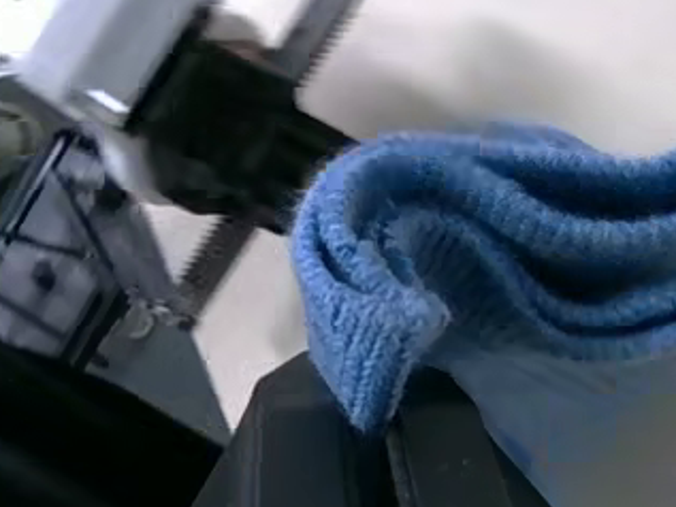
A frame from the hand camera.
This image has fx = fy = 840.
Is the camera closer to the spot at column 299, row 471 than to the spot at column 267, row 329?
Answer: Yep.
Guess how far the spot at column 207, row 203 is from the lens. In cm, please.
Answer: 24.0 centimeters.
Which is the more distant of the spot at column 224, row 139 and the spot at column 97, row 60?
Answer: The spot at column 224, row 139.
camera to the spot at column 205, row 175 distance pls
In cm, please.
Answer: 22.7 centimeters.
